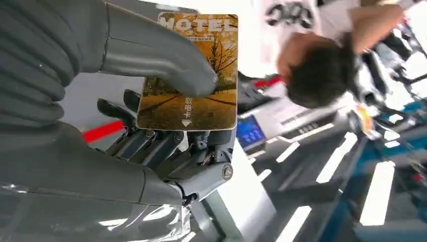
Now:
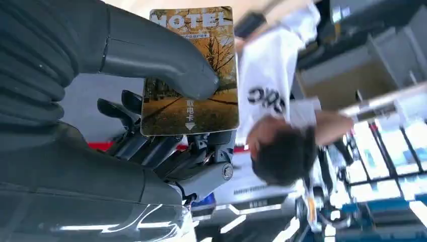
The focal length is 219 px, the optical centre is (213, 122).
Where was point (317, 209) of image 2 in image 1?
[373, 117]
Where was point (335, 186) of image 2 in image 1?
[390, 88]
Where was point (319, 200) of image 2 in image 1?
[373, 108]
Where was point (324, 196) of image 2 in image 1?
[379, 103]
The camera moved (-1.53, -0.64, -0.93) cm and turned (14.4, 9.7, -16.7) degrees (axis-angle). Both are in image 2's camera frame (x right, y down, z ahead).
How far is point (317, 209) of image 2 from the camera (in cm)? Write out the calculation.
Same point in image 1: (373, 117)
Lens distortion: small
Corrected for the turn = (373, 117) rotated by (-14.4, -9.7, 16.7) degrees = (316, 209)
Shift in x = 316 - 317 = -1 px, too small to triangulate
Depth ≈ 186.3 cm
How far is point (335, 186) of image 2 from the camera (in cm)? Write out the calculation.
Same point in image 1: (390, 88)
Lens distortion: small
Corrected for the turn = (390, 88) rotated by (-14.4, -9.7, 16.7) degrees = (333, 186)
Shift in x = 333 - 335 = -2 px, too small to triangulate
Depth ≈ 174.1 cm
